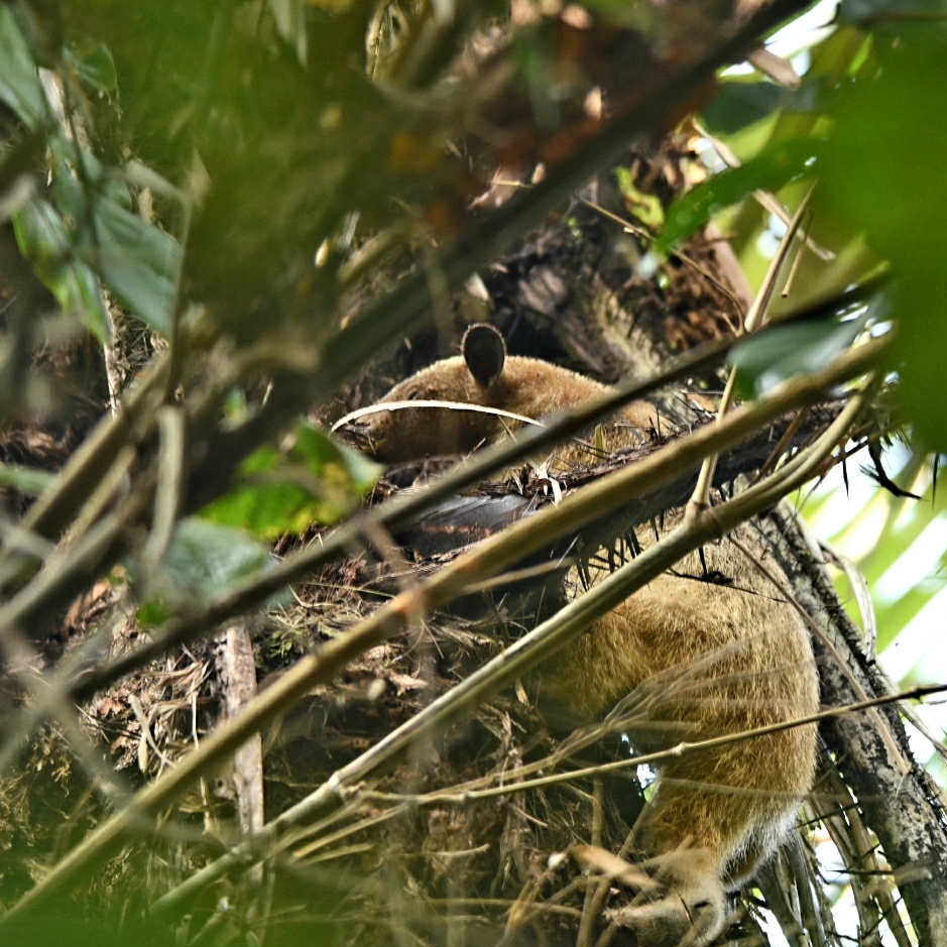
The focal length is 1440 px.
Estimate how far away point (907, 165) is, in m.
0.466
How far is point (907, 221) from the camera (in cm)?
46.1
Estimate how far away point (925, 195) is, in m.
0.463
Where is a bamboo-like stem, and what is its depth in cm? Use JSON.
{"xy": [747, 327], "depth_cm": 97.2}
